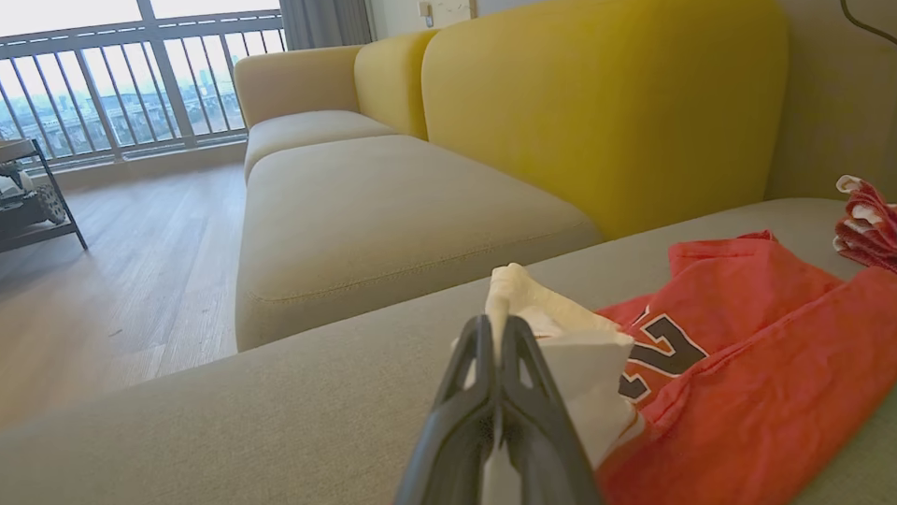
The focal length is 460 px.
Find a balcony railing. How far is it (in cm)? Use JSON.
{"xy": [118, 91], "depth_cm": 302.0}
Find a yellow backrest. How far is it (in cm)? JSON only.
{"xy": [604, 89], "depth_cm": 72.9}
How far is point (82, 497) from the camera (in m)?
0.271
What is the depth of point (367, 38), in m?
3.272
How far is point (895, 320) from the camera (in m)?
0.296
